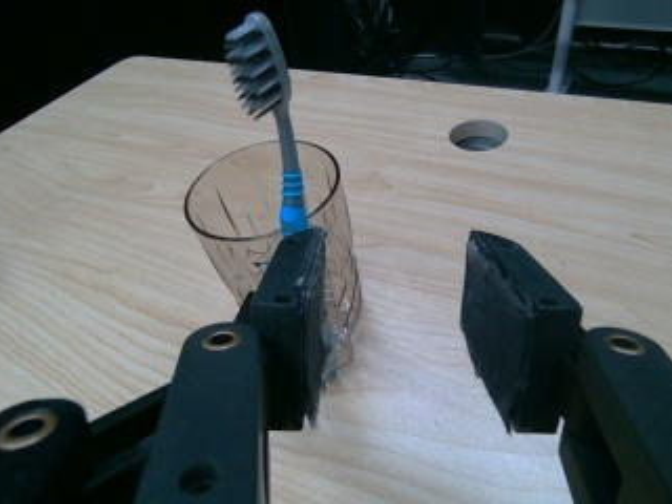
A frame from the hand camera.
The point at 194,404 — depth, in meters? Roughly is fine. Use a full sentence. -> From the viewpoint of this photo, the point at 194,404 is 0.06 m away.
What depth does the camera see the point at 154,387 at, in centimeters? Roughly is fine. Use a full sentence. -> Relative to the camera, the point at 154,387 sits at a depth of 27 cm.
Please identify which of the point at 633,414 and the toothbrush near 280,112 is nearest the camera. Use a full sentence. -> The point at 633,414 and the toothbrush near 280,112 differ in depth, and the closer of them is the point at 633,414.
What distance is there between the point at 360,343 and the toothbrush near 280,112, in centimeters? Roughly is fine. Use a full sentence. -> distance from the point at 360,343 to the toothbrush near 280,112 is roughly 15 cm
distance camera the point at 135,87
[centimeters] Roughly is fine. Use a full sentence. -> Along the camera's viewing axis, the point at 135,87 is 60 cm out.
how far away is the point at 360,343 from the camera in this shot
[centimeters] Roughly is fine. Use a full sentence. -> Measured from the camera, the point at 360,343 is 27 cm away.
